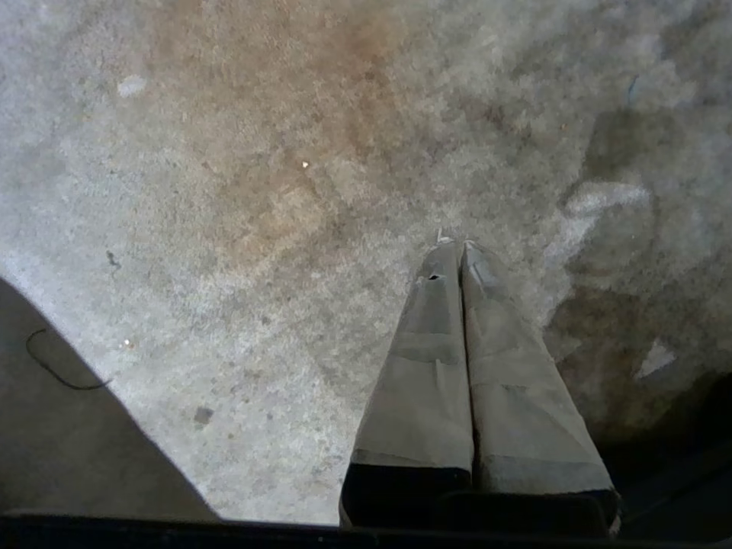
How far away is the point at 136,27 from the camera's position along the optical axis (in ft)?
1.499

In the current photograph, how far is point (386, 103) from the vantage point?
17.55 inches

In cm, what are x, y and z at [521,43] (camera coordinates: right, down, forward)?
(13.5, -20.0, 41.9)

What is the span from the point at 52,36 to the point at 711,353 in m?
0.688

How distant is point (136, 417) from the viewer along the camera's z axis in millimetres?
556

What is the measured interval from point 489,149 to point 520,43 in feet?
0.305

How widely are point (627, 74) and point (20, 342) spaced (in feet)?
2.142

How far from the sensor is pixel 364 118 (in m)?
0.451

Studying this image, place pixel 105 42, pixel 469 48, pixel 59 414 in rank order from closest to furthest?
1. pixel 469 48
2. pixel 105 42
3. pixel 59 414

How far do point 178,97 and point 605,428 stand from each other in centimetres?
53.1

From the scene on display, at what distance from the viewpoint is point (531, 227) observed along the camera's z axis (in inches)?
17.94

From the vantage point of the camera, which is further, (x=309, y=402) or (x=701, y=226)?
(x=309, y=402)

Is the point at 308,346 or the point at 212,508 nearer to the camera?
the point at 308,346

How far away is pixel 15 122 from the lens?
492 mm

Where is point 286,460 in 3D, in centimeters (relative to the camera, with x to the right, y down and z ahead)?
(-8.7, 20.5, 54.9)

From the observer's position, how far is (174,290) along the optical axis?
51.4 centimetres

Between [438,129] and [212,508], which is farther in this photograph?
[212,508]

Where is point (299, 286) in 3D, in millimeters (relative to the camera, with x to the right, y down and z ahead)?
(-65, 12, 497)

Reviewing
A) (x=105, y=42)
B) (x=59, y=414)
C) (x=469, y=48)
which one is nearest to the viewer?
(x=469, y=48)

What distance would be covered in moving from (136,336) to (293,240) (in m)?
0.198

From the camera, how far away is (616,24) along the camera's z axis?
406 mm

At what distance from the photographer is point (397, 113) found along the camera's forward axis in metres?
0.447

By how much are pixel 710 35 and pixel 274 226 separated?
16.61 inches
